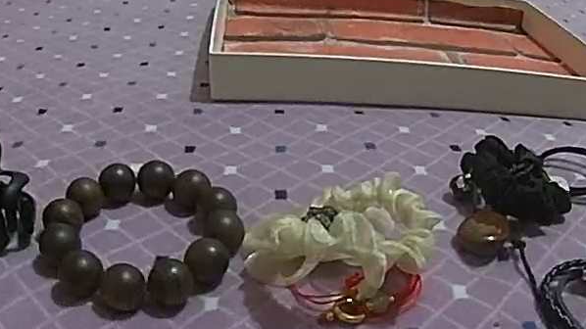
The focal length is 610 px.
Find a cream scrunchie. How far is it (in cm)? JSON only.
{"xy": [405, 241], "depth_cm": 22.9}
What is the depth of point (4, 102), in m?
0.414
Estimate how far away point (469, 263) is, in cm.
26.0
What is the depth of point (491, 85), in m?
0.390
